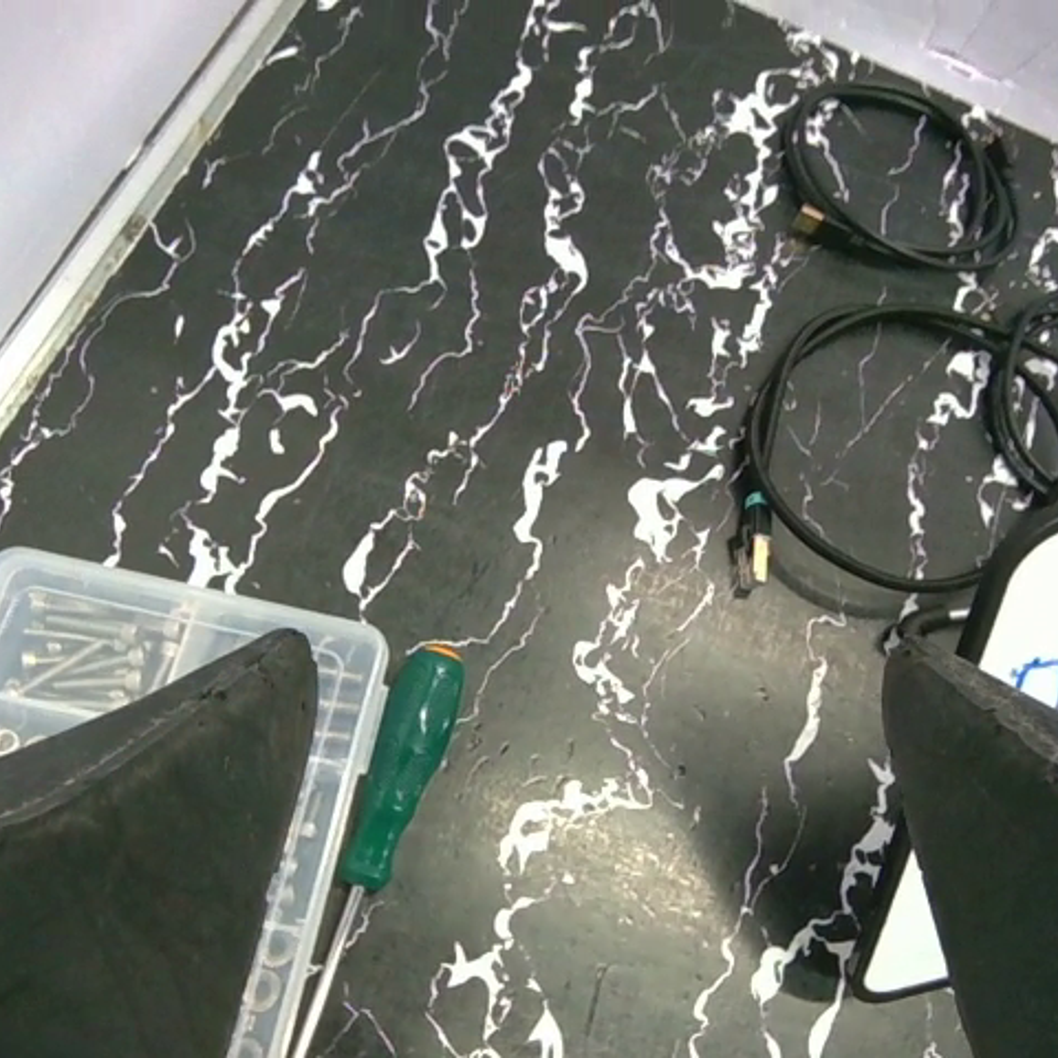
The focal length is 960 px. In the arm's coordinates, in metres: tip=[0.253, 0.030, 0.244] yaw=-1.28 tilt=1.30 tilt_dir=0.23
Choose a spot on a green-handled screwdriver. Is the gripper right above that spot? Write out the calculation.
Green-handled screwdriver: at (430, 682)
Going straight down, the gripper lands at: (458, 830)
Offset right in the image ≈ -0.015 m
Offset up in the image ≈ 0.050 m
Image right, in the arm's axes = (cos(yaw), sin(yaw)) = (cos(-1.28), sin(-1.28)) = (0.287, -0.958)
Image up, in the arm's axes = (-sin(yaw), cos(yaw)) = (0.958, 0.287)
Move = offset right * image right + offset up * image up = -0.015 * (0.287, -0.958) + 0.050 * (0.958, 0.287) = (0.044, 0.029) m
Target = tip + move = (0.253, 0.030) + (0.044, 0.029) = (0.297, 0.059) m
Distance to move = sqrt(0.044^2 + 0.029^2) = 0.053 m
Lined up (within 0.02 m)? 0.053 >= 0.02, so no
